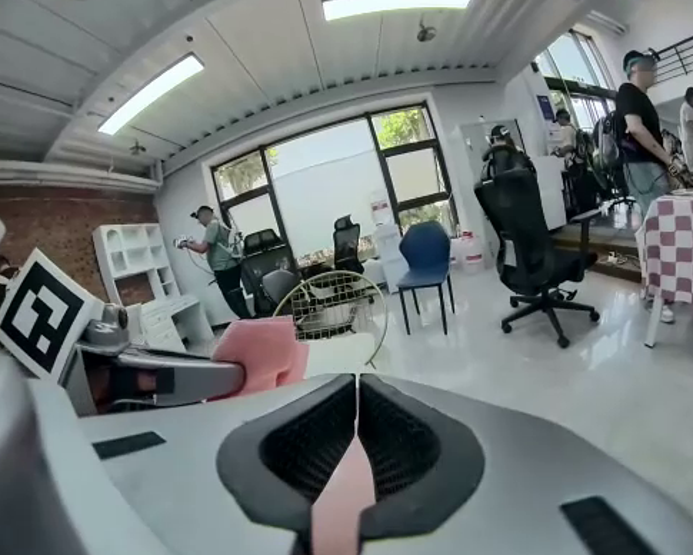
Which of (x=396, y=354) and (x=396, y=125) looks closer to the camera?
(x=396, y=354)

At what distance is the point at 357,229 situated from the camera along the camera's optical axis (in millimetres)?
2541

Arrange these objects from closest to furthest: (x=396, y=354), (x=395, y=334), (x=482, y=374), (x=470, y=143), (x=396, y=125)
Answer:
(x=482, y=374) < (x=396, y=354) < (x=395, y=334) < (x=470, y=143) < (x=396, y=125)

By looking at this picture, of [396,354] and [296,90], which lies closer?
[396,354]

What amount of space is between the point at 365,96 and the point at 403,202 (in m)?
1.58

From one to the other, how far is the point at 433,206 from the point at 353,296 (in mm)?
1759

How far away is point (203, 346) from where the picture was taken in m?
2.59

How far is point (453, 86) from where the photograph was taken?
225.3 cm

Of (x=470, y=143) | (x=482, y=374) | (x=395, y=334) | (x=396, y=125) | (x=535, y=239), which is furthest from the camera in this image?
(x=396, y=125)

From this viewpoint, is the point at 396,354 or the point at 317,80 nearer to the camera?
the point at 396,354

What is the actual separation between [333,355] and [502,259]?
116.1cm

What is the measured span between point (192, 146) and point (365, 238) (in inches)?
119.42

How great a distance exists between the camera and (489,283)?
1.97m

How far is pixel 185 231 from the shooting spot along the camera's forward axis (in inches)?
116.60

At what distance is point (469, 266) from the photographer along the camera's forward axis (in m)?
2.34

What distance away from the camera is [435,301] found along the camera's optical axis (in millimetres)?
2043

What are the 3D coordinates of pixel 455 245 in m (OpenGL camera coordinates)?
(1.368, 0.402, -2.523)

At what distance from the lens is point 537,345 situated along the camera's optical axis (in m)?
0.98

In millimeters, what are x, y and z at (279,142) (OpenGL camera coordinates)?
(-1027, 2010, -2862)

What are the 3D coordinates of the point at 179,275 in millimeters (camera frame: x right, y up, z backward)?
(-2715, 17, -3065)

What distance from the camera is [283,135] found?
9.061 ft

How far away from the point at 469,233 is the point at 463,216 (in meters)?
0.41

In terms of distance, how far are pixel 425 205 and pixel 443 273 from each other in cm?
182.8
